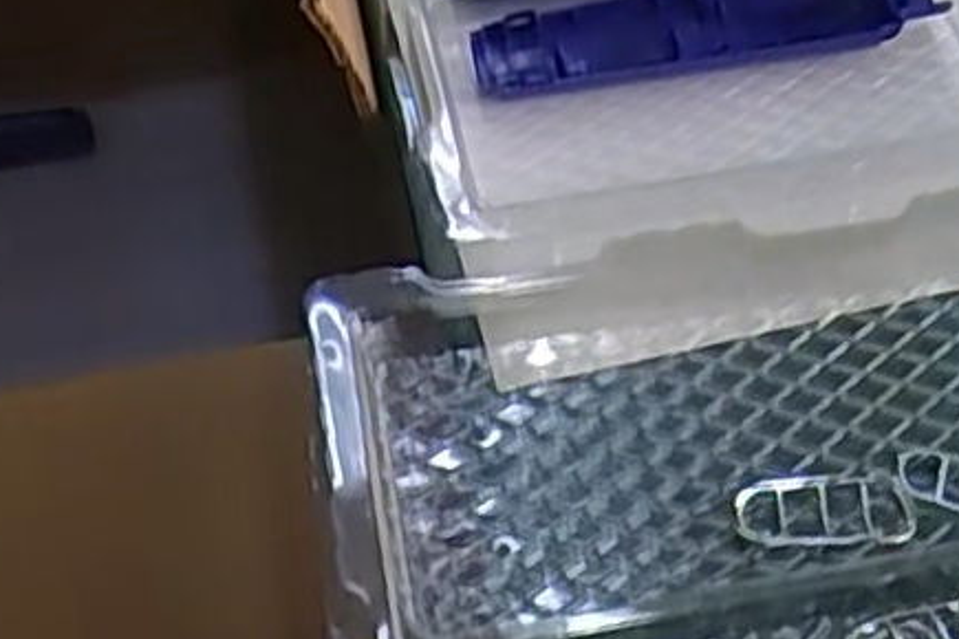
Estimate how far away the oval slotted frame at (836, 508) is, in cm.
39.6
